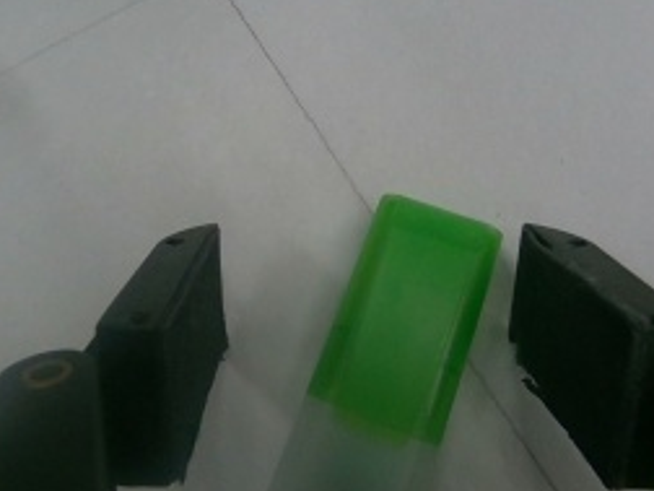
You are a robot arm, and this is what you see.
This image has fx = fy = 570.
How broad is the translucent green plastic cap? 0.9 inches
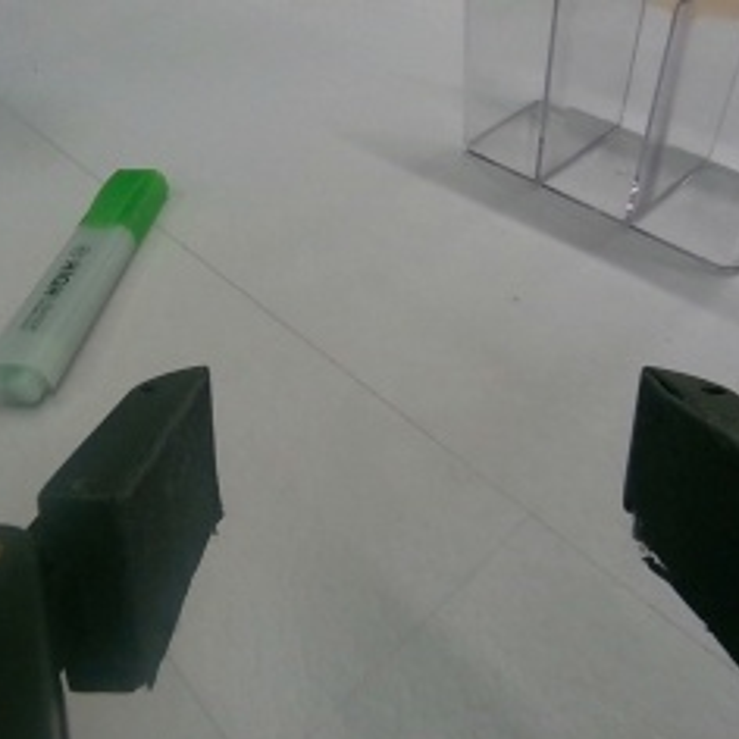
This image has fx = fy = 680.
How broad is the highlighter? 0.9 inches
